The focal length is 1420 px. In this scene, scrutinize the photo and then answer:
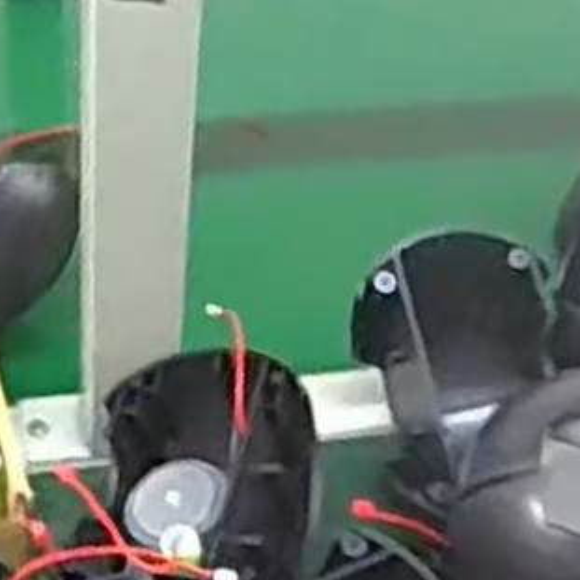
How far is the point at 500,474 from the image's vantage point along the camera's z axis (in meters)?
0.563

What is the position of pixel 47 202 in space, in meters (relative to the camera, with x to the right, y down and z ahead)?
(-0.115, -0.041, 0.665)

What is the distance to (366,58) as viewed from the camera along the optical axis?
1.244 m

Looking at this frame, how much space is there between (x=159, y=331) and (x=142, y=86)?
0.124m

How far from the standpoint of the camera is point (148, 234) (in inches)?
23.23

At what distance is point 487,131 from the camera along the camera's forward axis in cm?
90.7

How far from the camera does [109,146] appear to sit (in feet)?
1.828

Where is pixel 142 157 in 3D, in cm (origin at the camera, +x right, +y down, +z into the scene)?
(-5.9, -5.3, 56.0)

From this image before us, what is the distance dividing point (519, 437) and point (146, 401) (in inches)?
6.40

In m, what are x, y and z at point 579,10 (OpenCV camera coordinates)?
(0.235, -0.228, 1.165)

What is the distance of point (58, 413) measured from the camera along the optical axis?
68.5 cm

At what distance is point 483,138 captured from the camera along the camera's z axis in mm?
900

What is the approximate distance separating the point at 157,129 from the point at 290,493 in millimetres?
163

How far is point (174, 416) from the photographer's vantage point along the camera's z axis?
62.8cm

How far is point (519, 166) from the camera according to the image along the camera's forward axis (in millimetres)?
884

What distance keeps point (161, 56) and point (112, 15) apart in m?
0.026

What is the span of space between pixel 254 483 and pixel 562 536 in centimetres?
12.6

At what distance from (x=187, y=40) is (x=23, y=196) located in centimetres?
16.4
